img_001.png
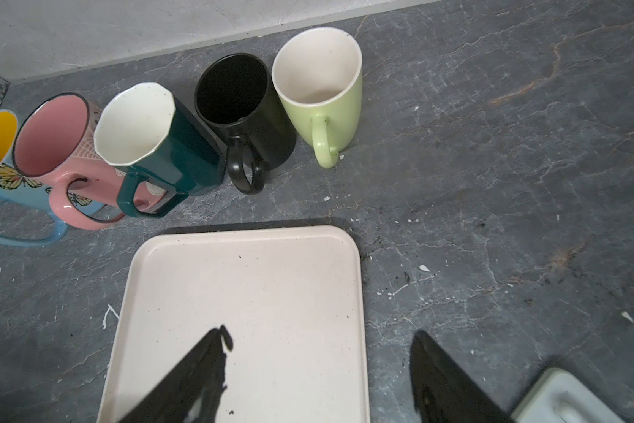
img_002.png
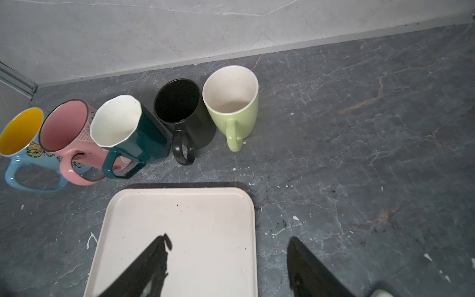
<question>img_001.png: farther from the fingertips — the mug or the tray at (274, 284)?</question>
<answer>the mug</answer>
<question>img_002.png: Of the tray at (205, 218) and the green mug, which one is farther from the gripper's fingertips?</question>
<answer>the green mug</answer>
